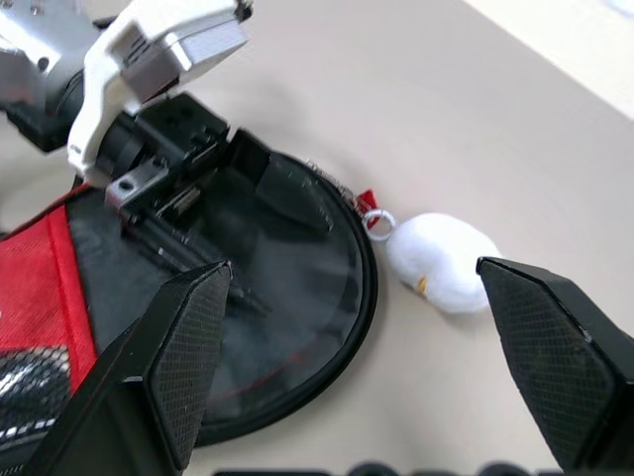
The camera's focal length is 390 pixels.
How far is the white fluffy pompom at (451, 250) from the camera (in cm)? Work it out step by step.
Actual span ≈ 5.0 cm
Opposite edges: (423, 294), (469, 225)
Span in pixels = √((469 - 423)² + (294 - 225)²) = 83 px
Depth = focal length · actual span / span in pixels = 390 · 5.0 / 83 = 23.5 cm
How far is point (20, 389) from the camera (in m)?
0.161
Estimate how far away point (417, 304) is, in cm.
22.3
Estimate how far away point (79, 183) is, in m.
0.221
